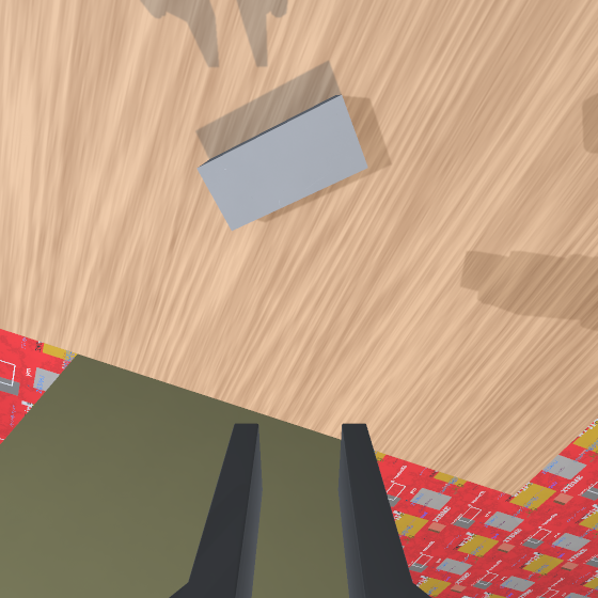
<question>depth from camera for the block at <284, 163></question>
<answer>9.5 inches.</answer>
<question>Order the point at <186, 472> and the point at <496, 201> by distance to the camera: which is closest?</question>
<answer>The point at <496, 201>.</answer>
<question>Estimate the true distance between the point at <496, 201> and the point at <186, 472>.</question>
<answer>22.5 inches.</answer>
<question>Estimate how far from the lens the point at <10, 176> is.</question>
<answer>11.1 inches.</answer>
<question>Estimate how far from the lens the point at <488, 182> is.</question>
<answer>11.3 inches.</answer>
